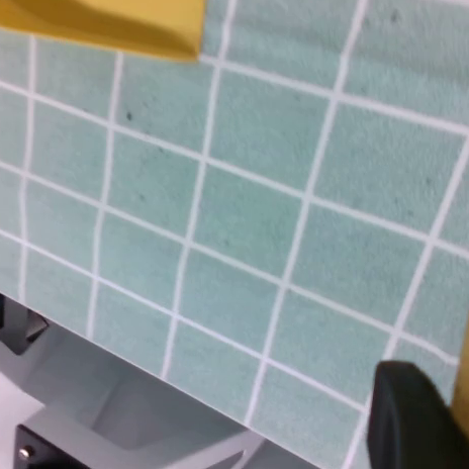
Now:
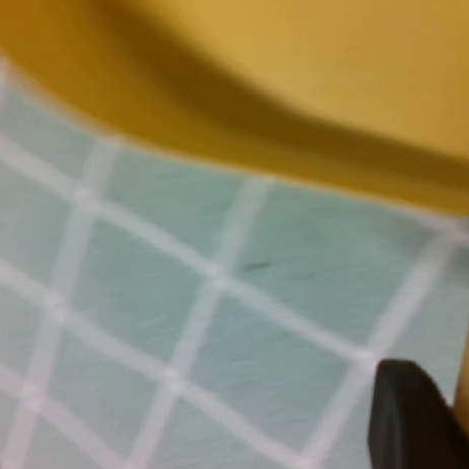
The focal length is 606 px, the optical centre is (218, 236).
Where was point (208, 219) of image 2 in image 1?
[100, 85]
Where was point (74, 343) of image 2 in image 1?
[36, 195]
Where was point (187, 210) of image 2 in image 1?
[87, 82]
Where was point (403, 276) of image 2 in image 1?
[208, 93]
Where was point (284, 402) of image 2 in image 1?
[162, 200]
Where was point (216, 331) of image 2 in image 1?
[117, 161]
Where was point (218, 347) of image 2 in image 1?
[120, 173]
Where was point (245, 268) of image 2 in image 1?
[125, 113]
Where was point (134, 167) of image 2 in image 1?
[54, 60]
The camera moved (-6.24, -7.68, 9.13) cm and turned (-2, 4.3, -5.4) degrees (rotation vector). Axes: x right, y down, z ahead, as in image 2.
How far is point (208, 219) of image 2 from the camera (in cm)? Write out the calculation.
Match in image 1: (100, 85)
Lens distortion: small
With the camera's turn undone = (100, 85) rotated by (2, -4.3, 5.4) degrees = (67, 47)
Disparity in y = 47 - 219 = -172 px
Pixels from centre = 47 - 236 = -189 px
Depth = (focal length * move down - pixels from centre * move ahead) / disparity = (606 * (-7.68) - (-189) * 9.13) / (-172) = (-4654.08 - (-1725.57)) / (-172) = -2928.51 / (-172) = 17.0 cm
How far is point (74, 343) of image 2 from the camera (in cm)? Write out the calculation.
Match in image 1: (36, 195)
Lens distortion: small
With the camera's turn undone = (36, 195) rotated by (2, -4.3, 5.4) degrees = (-10, 153)
Disparity in y = 153 - 343 = -190 px
Pixels from centre = 153 - 236 = -83 px
Depth = (focal length * move down - pixels from centre * move ahead) / disparity = (606 * (-7.68) - (-83) * 9.13) / (-190) = (-4654.08 - (-757.79)) / (-190) = -3896.29 / (-190) = 20.5 cm
